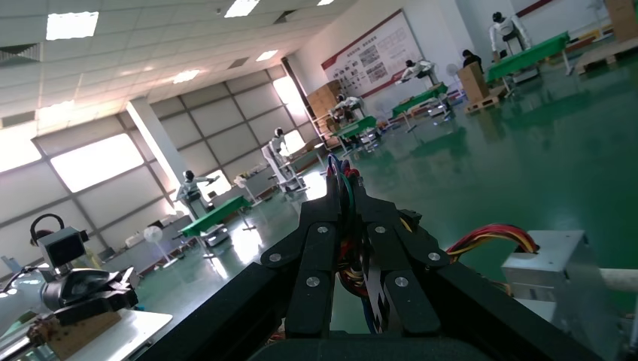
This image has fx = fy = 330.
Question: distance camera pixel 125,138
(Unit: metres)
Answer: 7.34 metres

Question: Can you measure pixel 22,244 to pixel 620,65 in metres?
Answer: 10.31 metres

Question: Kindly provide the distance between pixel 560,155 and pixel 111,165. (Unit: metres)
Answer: 7.91 metres

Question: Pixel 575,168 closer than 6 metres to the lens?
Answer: yes

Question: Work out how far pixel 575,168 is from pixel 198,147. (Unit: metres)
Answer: 7.85 metres

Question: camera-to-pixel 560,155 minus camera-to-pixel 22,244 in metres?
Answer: -2.81 metres

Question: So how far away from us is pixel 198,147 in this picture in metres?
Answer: 8.46 metres

